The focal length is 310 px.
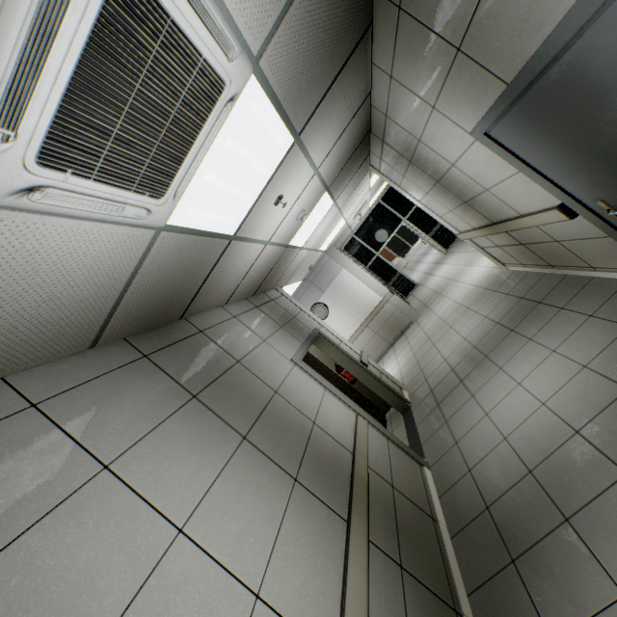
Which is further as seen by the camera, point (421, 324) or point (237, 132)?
point (421, 324)

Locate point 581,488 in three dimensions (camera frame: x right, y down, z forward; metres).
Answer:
(1.95, 1.28, 2.20)

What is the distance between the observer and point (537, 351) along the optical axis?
3582 millimetres

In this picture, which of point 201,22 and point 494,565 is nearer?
point 201,22

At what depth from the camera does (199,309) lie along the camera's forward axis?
3.31 meters

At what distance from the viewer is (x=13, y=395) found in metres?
1.55

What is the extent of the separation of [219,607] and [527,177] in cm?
375

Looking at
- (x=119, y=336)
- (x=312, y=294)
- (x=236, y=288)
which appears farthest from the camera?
(x=312, y=294)

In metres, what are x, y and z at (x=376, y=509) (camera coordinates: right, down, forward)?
(0.57, 1.68, 2.58)

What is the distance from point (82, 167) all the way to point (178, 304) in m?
1.75

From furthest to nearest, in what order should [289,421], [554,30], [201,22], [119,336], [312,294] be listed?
[312,294] > [289,421] > [119,336] > [554,30] > [201,22]

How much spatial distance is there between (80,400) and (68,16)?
1.72m

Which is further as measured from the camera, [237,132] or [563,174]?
[563,174]

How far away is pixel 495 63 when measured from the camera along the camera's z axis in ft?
6.39

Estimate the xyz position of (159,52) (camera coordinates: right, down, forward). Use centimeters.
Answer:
(-52, -90, 108)

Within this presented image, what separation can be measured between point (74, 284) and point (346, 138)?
10.7 feet

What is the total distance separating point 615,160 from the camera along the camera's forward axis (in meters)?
1.96

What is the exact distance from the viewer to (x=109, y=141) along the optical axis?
1.15 meters

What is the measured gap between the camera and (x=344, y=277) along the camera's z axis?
922 cm

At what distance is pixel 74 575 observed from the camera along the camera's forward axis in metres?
1.17

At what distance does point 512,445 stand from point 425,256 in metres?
13.6

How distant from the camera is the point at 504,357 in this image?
4055 millimetres

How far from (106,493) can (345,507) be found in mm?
1678
